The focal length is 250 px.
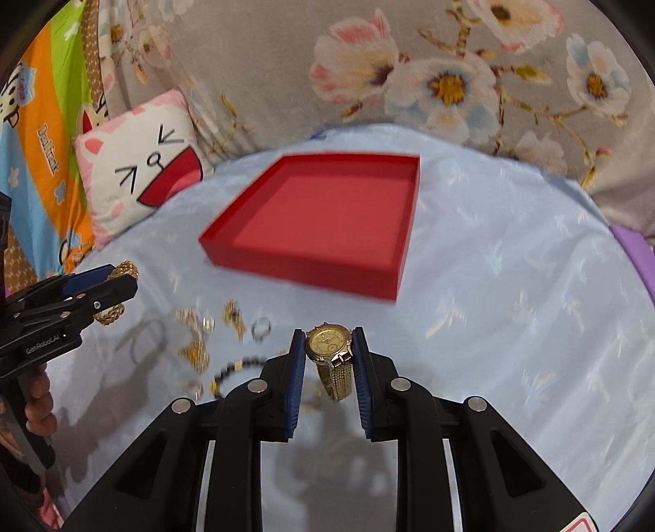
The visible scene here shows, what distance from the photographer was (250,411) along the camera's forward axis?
6.2cm

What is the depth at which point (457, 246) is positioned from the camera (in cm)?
27.8

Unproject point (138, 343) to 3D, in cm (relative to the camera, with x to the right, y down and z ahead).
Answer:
(-23.0, 8.3, 23.5)

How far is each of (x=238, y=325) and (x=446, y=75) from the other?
1.598 feet

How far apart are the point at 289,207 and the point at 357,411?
30.5 cm

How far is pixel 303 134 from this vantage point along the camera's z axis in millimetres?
512

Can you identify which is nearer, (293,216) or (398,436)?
(398,436)

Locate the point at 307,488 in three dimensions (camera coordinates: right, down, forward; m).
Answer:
(-0.015, 0.149, 0.130)

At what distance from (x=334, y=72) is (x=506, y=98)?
0.317 meters

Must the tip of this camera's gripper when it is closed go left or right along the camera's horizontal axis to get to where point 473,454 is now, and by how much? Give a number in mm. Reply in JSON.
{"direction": "right", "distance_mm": 36}

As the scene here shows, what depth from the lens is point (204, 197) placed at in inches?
18.67

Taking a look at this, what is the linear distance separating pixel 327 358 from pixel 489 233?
286 mm

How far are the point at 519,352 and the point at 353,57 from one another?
495 mm

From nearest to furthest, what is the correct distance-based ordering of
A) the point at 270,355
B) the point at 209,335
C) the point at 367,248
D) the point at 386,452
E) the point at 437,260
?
the point at 386,452 < the point at 270,355 < the point at 209,335 < the point at 437,260 < the point at 367,248

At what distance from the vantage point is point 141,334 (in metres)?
0.245

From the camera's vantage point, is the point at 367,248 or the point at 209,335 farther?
the point at 367,248

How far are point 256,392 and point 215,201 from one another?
0.478m

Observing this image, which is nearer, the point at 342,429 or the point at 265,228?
the point at 342,429

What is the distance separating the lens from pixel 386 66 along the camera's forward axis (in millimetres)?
321

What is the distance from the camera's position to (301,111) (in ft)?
1.509

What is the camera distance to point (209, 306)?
26.6 centimetres

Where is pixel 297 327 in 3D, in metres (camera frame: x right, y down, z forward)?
(-0.029, 0.049, 0.233)

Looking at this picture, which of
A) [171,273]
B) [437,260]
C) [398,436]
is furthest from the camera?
[171,273]

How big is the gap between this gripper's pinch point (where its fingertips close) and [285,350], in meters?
0.102

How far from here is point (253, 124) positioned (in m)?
0.504

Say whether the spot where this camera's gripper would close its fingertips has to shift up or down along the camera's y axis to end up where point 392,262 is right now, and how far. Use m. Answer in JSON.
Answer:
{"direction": "up", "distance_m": 0.050}

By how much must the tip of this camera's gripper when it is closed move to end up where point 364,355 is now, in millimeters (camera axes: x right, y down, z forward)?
(12, -6, -38)
